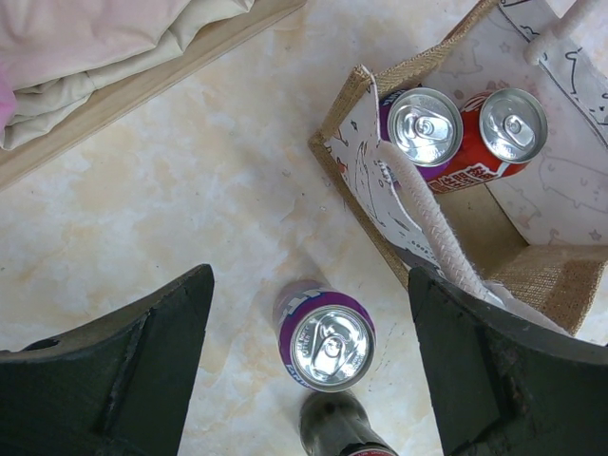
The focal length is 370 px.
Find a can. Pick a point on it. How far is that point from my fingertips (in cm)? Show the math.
Where the fingertips would meet: at (311, 276), depth ~ 14.9 cm
Can: at (326, 332), depth ~ 23.0 cm
Forward = object depth - fingertip depth = 23.0 - 14.9 = 8.1 cm
Right of the fingertips ~ 1.0 cm
Down from the fingertips ~ 4.5 cm
Total distance = sqrt(forward**2 + right**2 + down**2) = sqrt(8.1**2 + 1.0**2 + 4.5**2) = 9.3 cm
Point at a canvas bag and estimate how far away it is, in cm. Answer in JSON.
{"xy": [552, 277], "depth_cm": 25.6}
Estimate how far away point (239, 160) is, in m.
0.341
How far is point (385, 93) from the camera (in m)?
0.240
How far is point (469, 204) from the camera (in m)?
0.370
